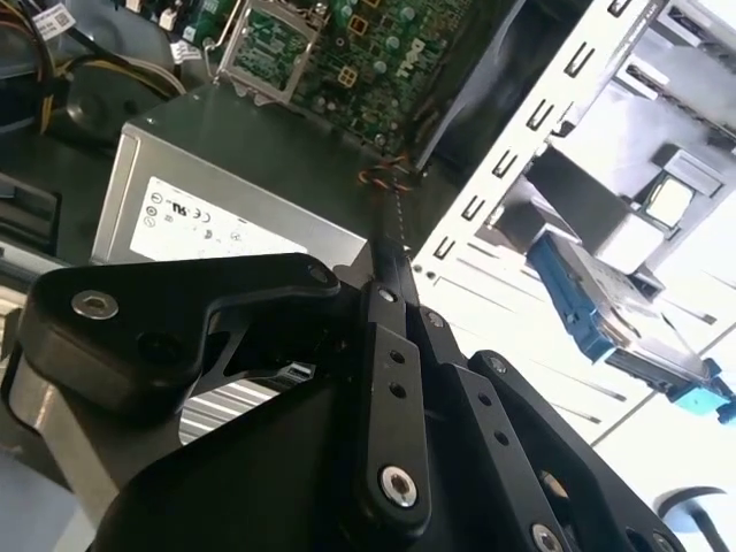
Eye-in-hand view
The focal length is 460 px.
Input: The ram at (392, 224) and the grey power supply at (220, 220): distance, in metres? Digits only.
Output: 0.091
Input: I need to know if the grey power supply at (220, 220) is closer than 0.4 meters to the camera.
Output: Yep
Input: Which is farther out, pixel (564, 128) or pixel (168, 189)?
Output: pixel (564, 128)
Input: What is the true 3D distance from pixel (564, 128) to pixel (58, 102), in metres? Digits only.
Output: 0.338
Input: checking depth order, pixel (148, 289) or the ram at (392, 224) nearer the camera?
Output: pixel (148, 289)
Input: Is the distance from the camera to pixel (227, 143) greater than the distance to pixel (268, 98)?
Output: Nope
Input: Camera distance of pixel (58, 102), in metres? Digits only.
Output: 0.315
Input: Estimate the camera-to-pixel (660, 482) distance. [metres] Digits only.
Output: 1.832
